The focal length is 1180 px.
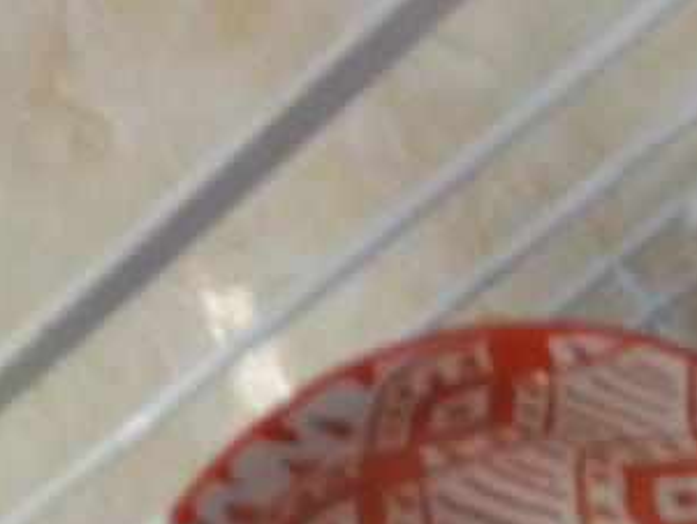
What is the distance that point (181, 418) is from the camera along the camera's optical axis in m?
0.25

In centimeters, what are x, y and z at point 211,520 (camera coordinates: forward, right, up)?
(13.6, -1.6, -3.0)

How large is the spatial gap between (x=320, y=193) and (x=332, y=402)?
111 mm

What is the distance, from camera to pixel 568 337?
0.15 meters

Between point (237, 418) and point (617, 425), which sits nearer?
point (617, 425)

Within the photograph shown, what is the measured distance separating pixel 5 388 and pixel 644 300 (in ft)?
0.41

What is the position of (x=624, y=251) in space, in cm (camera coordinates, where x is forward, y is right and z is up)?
(22.1, 5.2, 0.2)

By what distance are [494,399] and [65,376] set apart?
138 mm

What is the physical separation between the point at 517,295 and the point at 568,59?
47 mm

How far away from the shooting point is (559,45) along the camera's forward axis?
0.23 m

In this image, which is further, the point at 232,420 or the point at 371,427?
the point at 232,420

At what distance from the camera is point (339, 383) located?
5.43 inches

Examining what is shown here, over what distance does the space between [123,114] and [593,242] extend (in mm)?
113

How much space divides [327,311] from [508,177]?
46mm

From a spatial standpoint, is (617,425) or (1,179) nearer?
(617,425)

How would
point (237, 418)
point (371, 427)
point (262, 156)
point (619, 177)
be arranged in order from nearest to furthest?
point (262, 156) → point (371, 427) → point (619, 177) → point (237, 418)

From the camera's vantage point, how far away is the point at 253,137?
4.84 inches

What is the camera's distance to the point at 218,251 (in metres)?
0.26

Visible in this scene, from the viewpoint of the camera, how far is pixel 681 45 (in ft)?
0.73

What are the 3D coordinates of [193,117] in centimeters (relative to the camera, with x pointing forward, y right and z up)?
(26.2, -3.5, 3.3)

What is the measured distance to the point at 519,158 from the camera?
23.1 cm

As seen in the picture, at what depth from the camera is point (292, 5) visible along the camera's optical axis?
25.6cm

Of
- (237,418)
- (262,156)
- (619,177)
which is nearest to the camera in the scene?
(262,156)
